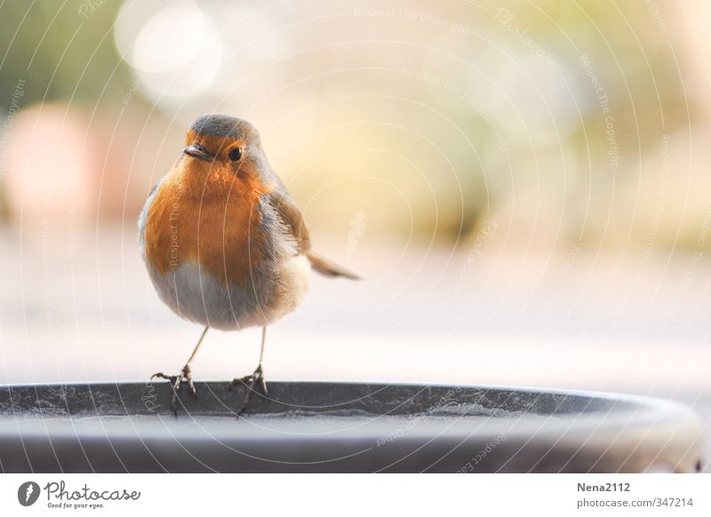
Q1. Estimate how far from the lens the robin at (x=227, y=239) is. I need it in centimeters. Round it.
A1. 52cm

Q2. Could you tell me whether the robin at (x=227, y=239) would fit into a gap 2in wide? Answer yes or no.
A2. no

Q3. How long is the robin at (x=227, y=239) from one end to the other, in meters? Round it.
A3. 0.13m

